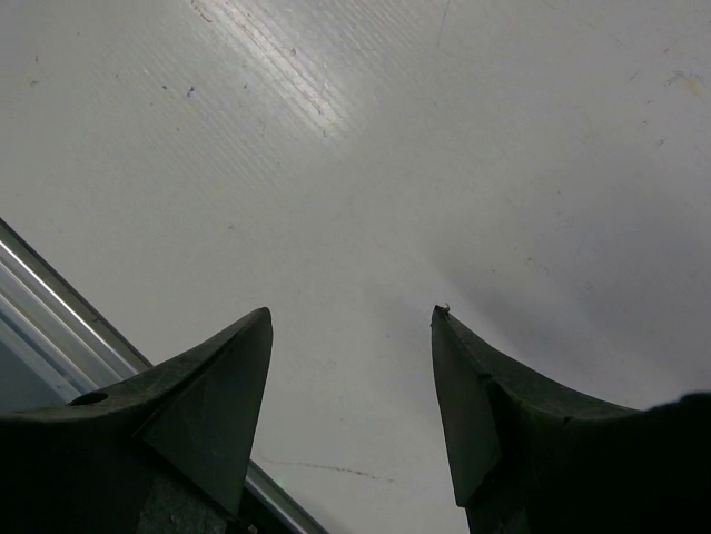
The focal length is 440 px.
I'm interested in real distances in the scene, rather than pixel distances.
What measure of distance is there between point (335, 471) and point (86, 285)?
21.8 cm

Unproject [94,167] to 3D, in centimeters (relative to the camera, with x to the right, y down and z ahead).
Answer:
(-16.0, -6.1, 26.8)

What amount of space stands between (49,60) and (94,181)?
0.070 meters

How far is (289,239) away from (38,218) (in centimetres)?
19.0

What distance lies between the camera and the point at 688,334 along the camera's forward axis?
0.639 feet

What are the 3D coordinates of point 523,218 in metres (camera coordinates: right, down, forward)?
(0.077, -0.022, 0.199)

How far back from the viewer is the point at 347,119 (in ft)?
0.684

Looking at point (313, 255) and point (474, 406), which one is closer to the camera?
point (474, 406)

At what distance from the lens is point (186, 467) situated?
0.265 ft

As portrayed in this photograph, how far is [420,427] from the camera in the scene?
0.264 metres

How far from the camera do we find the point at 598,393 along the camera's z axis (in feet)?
0.719

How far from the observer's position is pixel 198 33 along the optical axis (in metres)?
0.216

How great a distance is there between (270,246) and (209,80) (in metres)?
0.092

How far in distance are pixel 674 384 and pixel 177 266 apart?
28.1 centimetres

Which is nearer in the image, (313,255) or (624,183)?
(624,183)

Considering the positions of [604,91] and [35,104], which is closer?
[604,91]

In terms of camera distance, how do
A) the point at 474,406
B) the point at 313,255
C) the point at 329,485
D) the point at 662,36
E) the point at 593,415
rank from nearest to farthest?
the point at 593,415 < the point at 474,406 < the point at 662,36 < the point at 313,255 < the point at 329,485

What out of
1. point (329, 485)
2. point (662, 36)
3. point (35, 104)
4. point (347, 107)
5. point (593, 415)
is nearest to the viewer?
point (593, 415)

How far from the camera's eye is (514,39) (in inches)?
6.88

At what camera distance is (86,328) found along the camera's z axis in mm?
327

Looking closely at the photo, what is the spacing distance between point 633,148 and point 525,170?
0.140 feet

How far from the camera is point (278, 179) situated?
0.232 metres

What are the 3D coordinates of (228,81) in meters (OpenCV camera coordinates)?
(-0.064, -0.094, 0.221)
